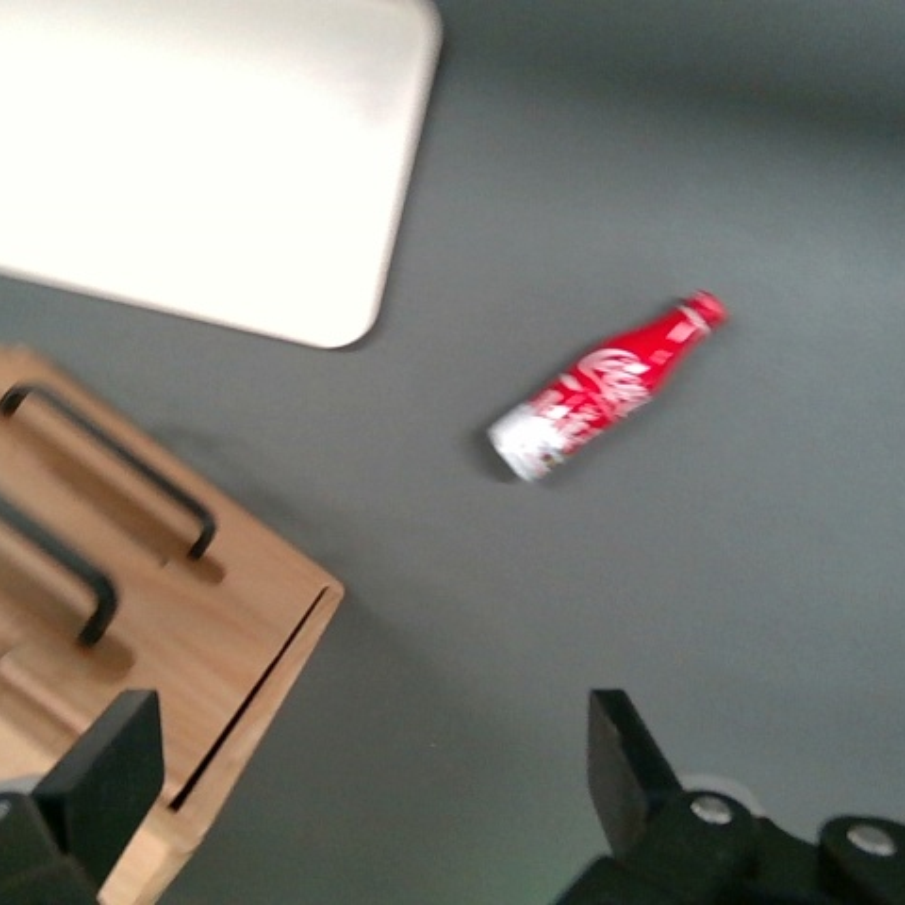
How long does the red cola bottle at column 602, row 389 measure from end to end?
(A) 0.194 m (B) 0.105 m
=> A
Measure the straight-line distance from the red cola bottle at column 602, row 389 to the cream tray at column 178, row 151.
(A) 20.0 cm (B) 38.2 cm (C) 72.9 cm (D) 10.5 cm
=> B
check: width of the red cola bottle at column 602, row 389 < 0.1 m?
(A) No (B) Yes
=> B
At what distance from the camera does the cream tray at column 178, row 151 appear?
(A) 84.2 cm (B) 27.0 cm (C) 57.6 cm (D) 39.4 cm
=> C
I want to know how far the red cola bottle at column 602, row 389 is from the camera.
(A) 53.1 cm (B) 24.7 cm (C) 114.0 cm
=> A
